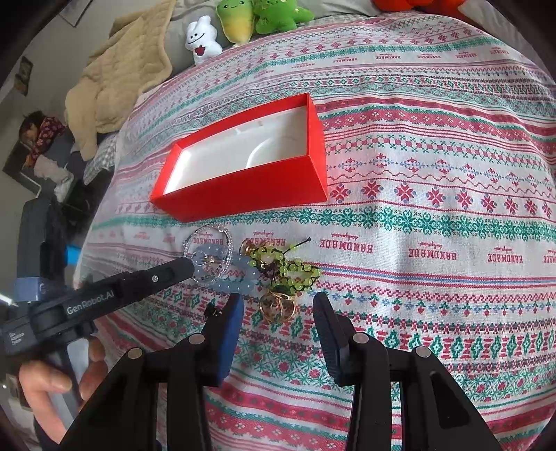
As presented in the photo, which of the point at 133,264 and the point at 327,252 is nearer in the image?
the point at 327,252

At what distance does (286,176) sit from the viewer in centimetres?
15.0

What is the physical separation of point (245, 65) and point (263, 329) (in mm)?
444

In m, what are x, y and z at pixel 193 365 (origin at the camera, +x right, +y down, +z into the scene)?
(-0.029, 0.042, 0.061)

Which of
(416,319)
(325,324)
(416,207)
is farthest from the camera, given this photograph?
(416,207)

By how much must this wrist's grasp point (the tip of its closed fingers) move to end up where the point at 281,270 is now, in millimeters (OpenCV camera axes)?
(1, -16, 35)

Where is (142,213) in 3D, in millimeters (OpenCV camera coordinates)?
(-213, -48, 281)

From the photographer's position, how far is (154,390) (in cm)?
5.2

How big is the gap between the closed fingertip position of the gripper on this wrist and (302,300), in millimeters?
30

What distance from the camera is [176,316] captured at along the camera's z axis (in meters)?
0.189

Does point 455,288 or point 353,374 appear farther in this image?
point 455,288

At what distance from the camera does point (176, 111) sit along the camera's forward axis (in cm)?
38.7

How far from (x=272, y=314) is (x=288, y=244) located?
0.057 metres

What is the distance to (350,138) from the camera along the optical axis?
0.186m

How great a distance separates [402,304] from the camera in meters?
0.128

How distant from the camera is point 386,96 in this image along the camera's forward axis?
17.9 cm

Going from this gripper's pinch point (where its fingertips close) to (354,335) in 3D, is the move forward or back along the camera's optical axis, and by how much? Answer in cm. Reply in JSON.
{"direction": "back", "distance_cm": 5.1}

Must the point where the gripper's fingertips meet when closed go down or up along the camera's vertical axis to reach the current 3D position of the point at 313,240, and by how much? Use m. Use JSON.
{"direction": "up", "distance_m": 0.039}

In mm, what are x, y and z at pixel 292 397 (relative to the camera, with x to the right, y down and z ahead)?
(9, 107, 121)

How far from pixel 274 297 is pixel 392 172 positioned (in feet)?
0.462

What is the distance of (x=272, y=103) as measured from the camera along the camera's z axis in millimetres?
175

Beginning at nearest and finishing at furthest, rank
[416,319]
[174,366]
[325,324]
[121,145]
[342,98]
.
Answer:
[174,366]
[325,324]
[416,319]
[342,98]
[121,145]

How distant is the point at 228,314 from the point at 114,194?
1.488ft

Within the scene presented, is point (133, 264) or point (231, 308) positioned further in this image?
point (133, 264)

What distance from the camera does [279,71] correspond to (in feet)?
0.875

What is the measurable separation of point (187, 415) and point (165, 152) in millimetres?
392

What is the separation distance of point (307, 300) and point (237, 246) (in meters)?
0.084
